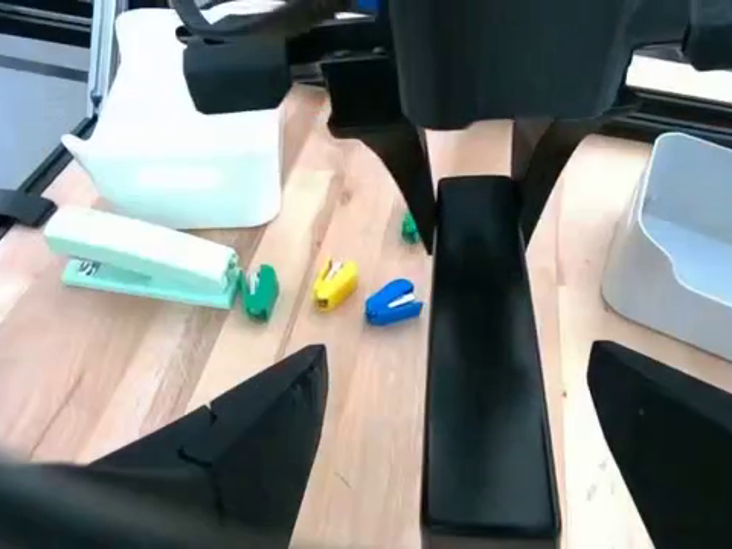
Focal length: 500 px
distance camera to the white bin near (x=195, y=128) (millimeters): 352
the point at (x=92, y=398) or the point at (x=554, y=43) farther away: point at (x=92, y=398)
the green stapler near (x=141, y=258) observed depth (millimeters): 327
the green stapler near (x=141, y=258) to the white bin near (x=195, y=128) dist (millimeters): 97
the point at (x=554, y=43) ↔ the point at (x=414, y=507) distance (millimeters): 256
